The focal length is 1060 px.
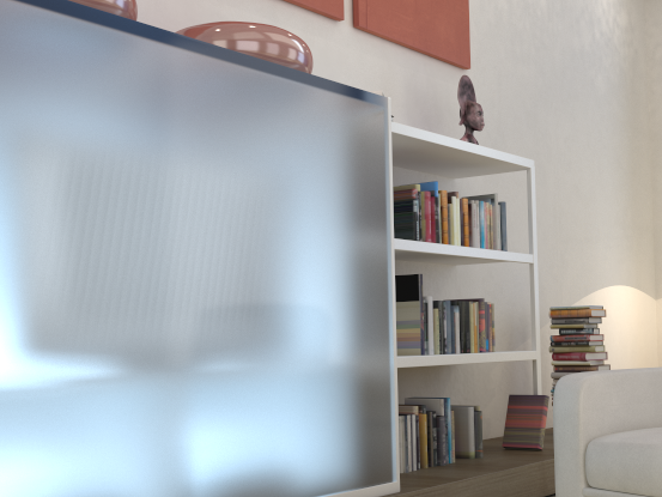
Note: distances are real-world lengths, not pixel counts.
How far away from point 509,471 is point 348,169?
4.95ft

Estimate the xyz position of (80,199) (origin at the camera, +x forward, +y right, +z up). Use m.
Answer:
(2.66, -0.62, 0.12)

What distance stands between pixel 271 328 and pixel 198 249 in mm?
379

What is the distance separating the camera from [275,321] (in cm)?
322

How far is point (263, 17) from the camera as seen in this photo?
14.2 feet

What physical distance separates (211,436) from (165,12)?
1690mm

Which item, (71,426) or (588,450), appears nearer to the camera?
(71,426)

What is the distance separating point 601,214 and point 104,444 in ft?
16.2

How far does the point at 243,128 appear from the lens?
317 cm

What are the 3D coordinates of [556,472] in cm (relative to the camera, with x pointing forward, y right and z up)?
(347, 74, -74)

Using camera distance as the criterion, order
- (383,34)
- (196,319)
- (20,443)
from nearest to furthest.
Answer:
(20,443) → (196,319) → (383,34)

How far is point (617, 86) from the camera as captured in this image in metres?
7.30

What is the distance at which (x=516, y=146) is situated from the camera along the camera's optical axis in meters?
6.05

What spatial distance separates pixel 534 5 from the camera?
6351mm

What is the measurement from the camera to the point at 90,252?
2.67 meters

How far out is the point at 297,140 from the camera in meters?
3.37

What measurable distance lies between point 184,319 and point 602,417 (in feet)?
4.71

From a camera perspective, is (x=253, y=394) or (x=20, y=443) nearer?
(x=20, y=443)

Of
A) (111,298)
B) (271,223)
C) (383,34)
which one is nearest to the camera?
(111,298)

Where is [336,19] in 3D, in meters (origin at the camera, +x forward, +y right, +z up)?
(4.71, 0.03, 1.01)

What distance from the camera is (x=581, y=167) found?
674 centimetres

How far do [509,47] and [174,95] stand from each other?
3.50m
